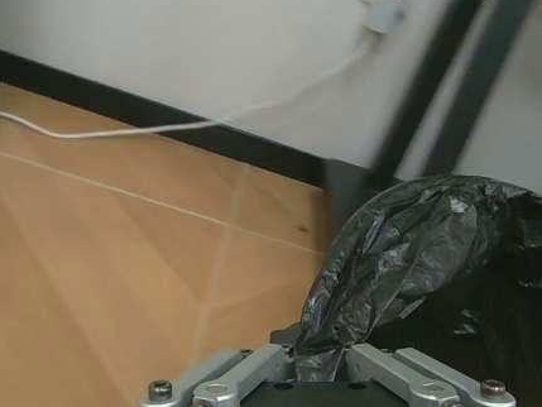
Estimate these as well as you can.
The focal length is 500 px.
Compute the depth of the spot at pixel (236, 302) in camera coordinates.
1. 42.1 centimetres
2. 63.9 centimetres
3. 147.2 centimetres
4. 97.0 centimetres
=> 2
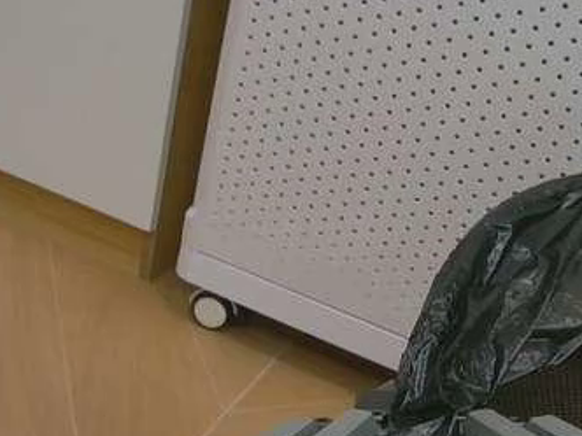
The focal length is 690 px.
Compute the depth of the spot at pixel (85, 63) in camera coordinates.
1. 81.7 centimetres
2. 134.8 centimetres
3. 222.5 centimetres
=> 1
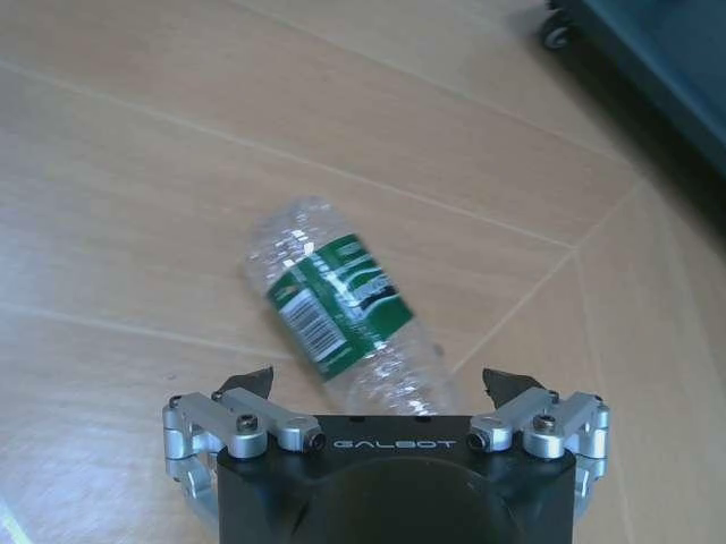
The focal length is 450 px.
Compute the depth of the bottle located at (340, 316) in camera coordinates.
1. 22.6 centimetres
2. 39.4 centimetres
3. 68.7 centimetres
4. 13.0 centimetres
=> 1
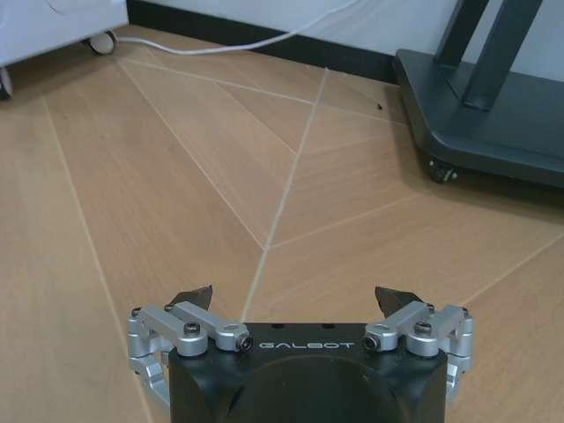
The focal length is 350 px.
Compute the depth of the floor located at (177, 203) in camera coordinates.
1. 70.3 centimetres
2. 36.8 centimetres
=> 2
